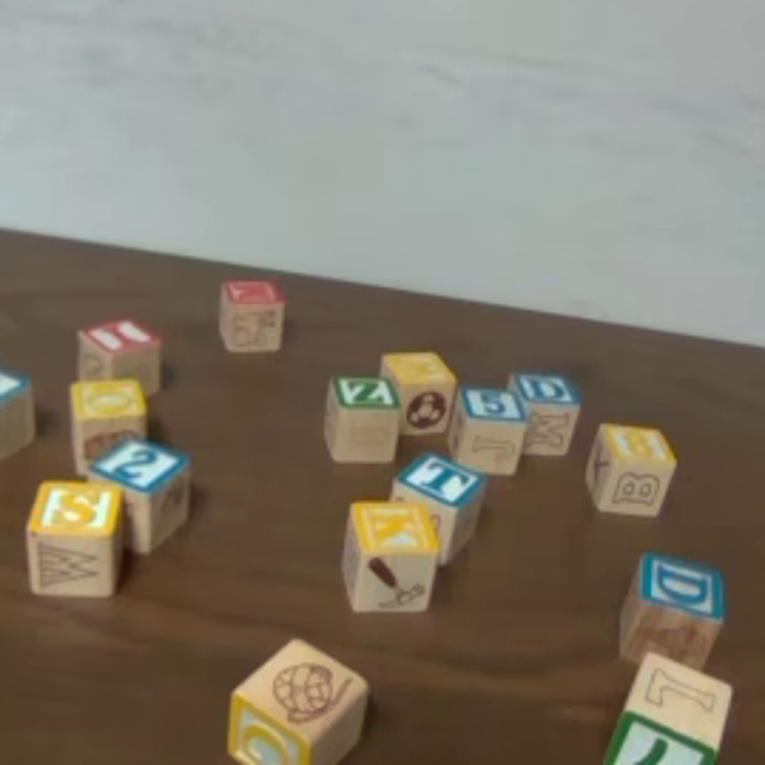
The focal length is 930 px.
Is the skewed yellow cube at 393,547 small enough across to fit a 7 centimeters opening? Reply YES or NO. YES
